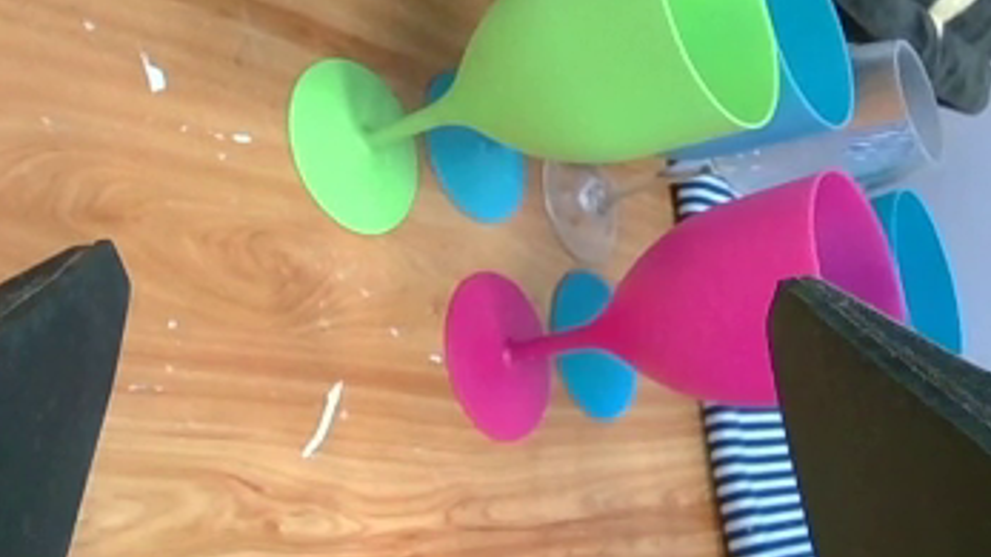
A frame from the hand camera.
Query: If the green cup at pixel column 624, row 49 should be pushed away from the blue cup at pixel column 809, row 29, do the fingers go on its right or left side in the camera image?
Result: Right
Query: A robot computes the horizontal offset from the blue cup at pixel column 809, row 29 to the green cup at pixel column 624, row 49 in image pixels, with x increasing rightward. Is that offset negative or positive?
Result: Negative
